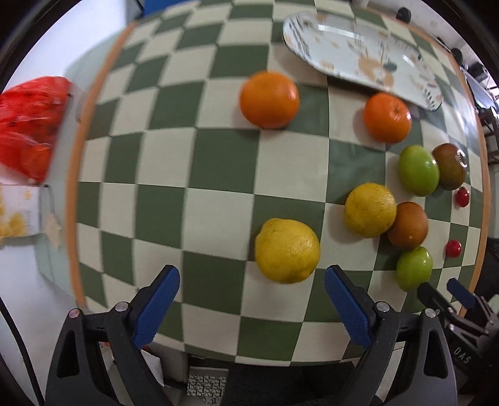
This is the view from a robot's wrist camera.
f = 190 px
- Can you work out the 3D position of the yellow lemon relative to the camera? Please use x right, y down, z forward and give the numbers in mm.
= (29, 30, 147)
